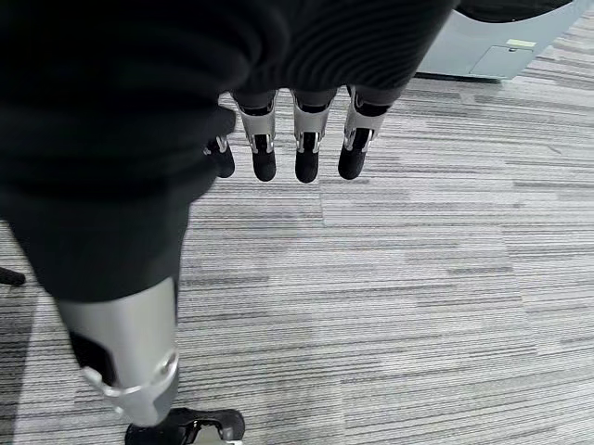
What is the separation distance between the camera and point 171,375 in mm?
86

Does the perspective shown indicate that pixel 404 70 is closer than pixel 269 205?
Yes

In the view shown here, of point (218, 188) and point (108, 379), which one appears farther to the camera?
point (218, 188)

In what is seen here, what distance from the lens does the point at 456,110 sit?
820 millimetres

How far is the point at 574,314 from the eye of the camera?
2.212ft

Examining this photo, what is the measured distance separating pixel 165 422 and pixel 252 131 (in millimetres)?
498

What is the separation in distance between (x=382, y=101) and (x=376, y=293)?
0.56 m

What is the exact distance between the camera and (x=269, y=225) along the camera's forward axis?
2.039ft

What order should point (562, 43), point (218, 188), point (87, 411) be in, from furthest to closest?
point (562, 43), point (218, 188), point (87, 411)

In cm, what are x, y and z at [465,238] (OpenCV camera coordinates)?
(42.7, 0.7, 69.2)

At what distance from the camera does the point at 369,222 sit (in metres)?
0.67

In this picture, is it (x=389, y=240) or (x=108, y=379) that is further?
(x=389, y=240)

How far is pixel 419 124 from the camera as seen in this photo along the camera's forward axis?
0.78 meters

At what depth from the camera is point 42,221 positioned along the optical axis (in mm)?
46

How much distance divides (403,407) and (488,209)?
1.688 ft

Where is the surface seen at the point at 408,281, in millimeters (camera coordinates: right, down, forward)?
(269, 99, 634)

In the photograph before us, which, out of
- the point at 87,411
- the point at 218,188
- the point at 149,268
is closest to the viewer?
the point at 149,268

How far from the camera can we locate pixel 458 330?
61.8 cm

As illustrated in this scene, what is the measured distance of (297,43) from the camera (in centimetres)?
6.2

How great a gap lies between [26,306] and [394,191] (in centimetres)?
77.9

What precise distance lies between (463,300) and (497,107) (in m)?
0.60

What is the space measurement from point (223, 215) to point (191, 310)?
0.20m

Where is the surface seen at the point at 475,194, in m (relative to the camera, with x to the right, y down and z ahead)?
(0.481, -0.106, 0.739)
